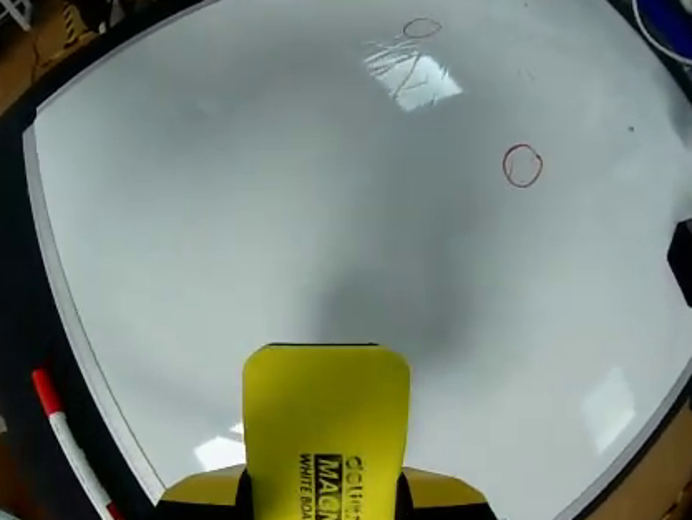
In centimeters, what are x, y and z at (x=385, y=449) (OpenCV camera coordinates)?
(1.2, 5.1, 8.5)

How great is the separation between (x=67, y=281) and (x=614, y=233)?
0.446 m

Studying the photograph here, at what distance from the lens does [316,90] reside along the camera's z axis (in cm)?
24.6

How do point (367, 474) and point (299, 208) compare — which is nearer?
point (367, 474)

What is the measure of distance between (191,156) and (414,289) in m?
0.179

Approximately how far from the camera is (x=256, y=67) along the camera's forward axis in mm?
250

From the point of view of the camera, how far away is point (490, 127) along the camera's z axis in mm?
250

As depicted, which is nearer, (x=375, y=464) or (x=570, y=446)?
(x=375, y=464)

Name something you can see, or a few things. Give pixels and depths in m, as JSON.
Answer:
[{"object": "red marker", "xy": [73, 454], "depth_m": 0.166}, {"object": "yellow eraser", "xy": [326, 464], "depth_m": 0.083}, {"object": "whiteboard", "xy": [284, 198], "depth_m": 0.223}]

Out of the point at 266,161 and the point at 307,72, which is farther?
the point at 307,72

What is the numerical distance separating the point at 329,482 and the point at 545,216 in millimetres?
240

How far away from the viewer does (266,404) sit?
8.6cm

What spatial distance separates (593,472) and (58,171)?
51.8 cm

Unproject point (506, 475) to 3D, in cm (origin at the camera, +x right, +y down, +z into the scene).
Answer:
(11.6, 14.4, 19.0)

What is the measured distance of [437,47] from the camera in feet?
0.881

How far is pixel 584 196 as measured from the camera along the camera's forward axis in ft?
0.803

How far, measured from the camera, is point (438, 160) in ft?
0.781

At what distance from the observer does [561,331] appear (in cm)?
21.7
